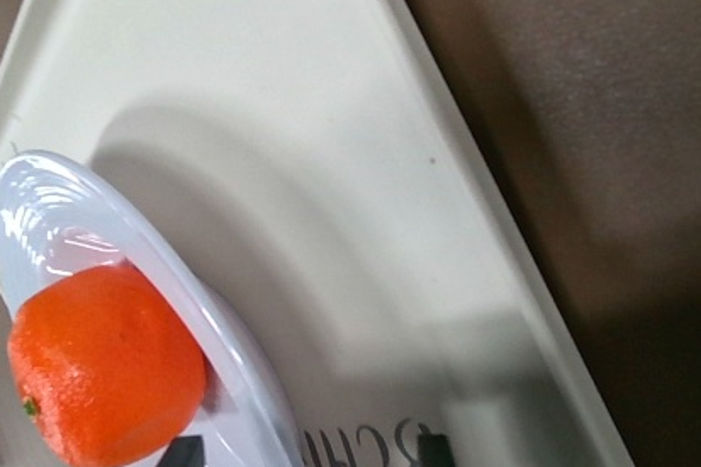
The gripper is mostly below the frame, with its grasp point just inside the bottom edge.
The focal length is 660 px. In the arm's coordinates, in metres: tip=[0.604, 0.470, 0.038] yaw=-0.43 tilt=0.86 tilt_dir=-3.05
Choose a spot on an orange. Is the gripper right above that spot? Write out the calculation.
Orange: at (104, 364)
Going straight down, the gripper lands at: (400, 394)
Offset right in the picture: about -0.083 m
Offset up in the picture: about -0.008 m, ignoring height (the point only appears above the landing spot because of the viewpoint)
Picture right, in the arm's axes = (cos(yaw), sin(yaw)) = (cos(-0.43), sin(-0.43)) = (0.909, -0.417)
Picture up, in the arm's axes = (-sin(yaw), cos(yaw)) = (0.417, 0.909)
Move = offset right * picture right + offset up * picture up = -0.083 * (0.909, -0.417) + (-0.008) * (0.417, 0.909) = (-0.079, 0.027) m
Target = tip + move = (0.604, 0.470) + (-0.079, 0.027) = (0.525, 0.497) m
Length of the move = sqrt((-0.079)^2 + 0.027^2) = 0.083 m
Lined up (within 0.02 m)? 0.083 >= 0.02, so no
